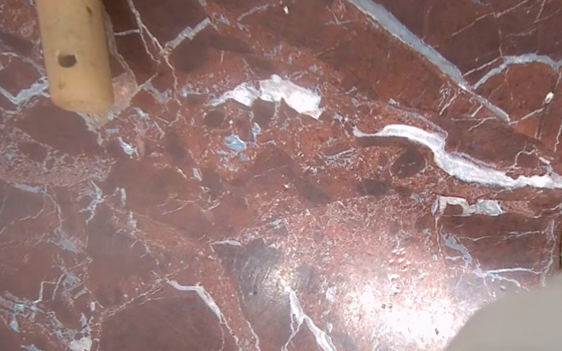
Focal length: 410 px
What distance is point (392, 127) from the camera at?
~20.5 centimetres
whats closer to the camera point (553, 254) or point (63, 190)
Point (553, 254)
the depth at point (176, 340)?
~25.4 centimetres
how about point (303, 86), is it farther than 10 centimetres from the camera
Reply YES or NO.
YES
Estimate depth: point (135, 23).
~23.1 centimetres
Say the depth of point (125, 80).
~23.6 centimetres
